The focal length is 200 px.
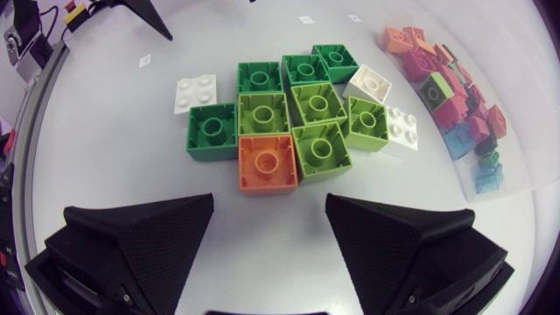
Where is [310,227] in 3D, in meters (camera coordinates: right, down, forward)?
(0.024, 0.051, 0.118)

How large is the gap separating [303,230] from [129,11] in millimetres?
443

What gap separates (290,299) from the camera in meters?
0.10

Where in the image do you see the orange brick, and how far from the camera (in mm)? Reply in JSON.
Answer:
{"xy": [265, 164], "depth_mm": 118}

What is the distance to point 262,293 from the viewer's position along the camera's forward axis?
99 millimetres

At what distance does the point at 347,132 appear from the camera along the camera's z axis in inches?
4.81

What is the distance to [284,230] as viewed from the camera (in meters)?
0.12

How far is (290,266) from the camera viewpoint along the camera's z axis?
10.7 cm

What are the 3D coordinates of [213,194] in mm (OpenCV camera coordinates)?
(-38, 31, 123)

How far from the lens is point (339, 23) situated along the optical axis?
0.706 ft

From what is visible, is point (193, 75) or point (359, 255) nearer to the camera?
point (359, 255)

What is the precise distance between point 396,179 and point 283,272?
0.11 meters

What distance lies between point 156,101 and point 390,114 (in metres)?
0.20

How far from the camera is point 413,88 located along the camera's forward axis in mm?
175

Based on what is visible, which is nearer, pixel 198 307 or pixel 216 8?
pixel 198 307

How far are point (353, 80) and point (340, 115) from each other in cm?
3.8

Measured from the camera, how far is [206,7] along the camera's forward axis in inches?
8.71
